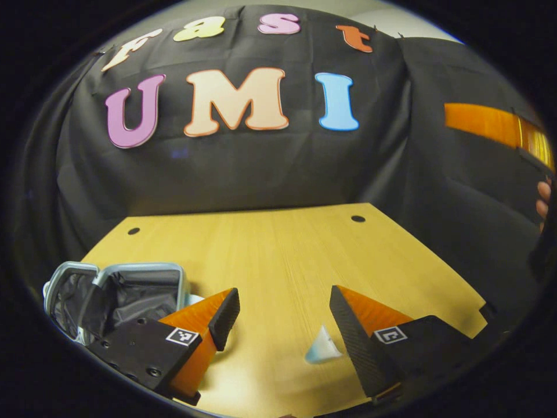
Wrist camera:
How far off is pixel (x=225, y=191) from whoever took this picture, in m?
Close to 0.643 meters.

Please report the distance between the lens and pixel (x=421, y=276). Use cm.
The depth is 33.8 centimeters.

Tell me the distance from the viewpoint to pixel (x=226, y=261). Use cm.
Around 42.4 centimeters.

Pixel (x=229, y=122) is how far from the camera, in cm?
Around 52.7 centimeters.

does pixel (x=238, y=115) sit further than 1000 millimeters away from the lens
no

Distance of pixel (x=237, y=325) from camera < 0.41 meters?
yes

